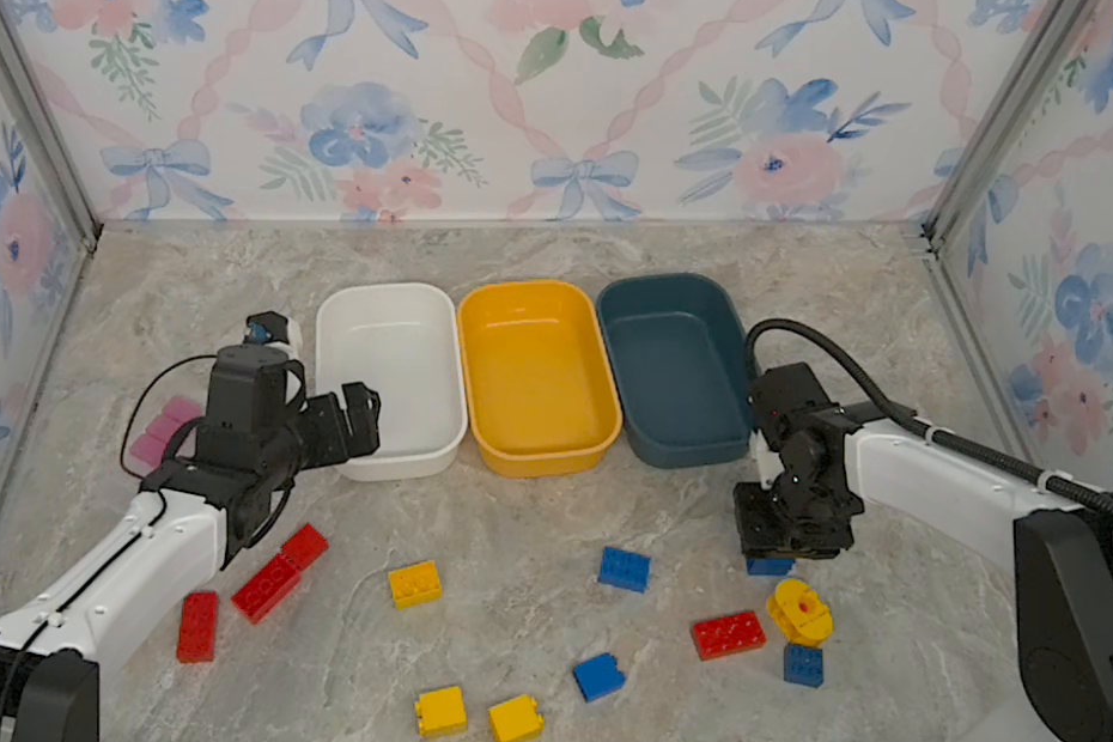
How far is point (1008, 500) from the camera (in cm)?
53.0
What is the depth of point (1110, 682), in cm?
46.1
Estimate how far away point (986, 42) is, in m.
1.046
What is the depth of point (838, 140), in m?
1.170
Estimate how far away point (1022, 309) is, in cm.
110.2
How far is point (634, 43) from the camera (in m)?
1.061
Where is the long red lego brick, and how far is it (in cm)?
(308, 545), 93.6 cm
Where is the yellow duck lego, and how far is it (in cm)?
(795, 607), 87.3 cm
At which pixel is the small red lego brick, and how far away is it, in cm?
(198, 640), 87.4 cm
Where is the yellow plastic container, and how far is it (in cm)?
(545, 403), 103.8 cm
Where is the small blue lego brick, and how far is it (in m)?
(804, 664), 0.846 m
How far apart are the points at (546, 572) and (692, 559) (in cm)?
15.5
